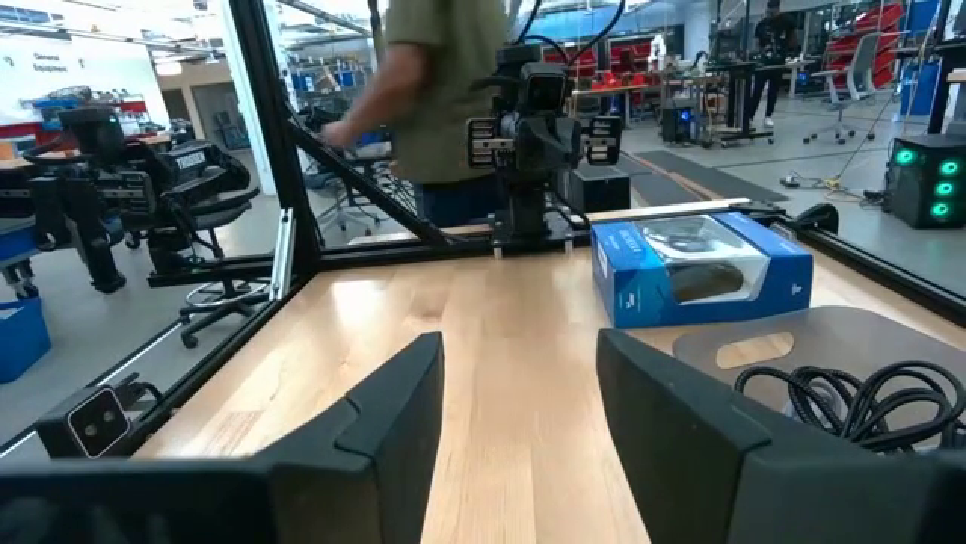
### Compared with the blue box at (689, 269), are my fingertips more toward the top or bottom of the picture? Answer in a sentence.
The fingertips are closer to the bottom edge than the blue box at (689, 269).

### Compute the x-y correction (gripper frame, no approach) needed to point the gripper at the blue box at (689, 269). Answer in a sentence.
In the tool frame, pointing the fingers straight at the blue box at (689, 269) calls for a shift of 19.1 centimetres to the right and 10.9 centimetres down.

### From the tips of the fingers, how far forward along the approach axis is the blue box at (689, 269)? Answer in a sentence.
Moving straight along its axis, the tool tip reaches the level of the blue box at (689, 269) after 35.4 centimetres.

